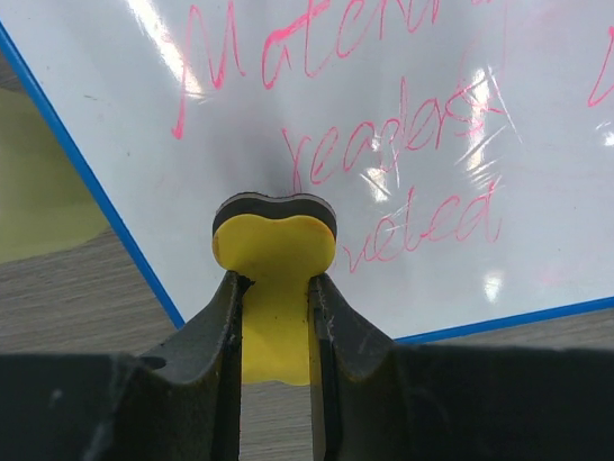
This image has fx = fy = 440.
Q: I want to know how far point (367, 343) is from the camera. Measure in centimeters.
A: 8.8
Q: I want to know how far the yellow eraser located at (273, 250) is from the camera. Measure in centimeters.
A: 13.3
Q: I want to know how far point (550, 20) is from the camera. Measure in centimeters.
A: 14.1
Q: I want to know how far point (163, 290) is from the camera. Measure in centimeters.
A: 20.6
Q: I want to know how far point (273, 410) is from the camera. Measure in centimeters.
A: 26.6
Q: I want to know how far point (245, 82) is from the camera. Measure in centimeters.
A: 15.8
